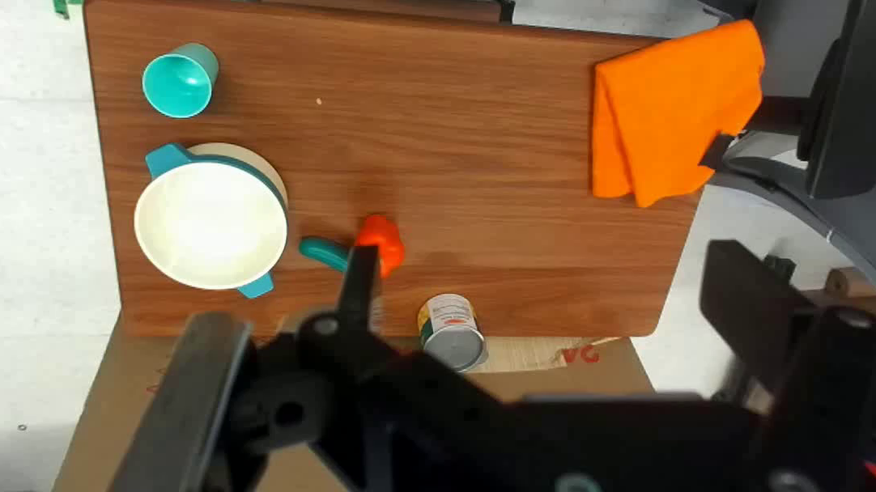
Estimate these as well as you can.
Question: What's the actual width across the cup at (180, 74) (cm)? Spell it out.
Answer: Six centimetres

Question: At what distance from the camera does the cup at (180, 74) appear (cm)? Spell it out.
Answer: Forty-six centimetres

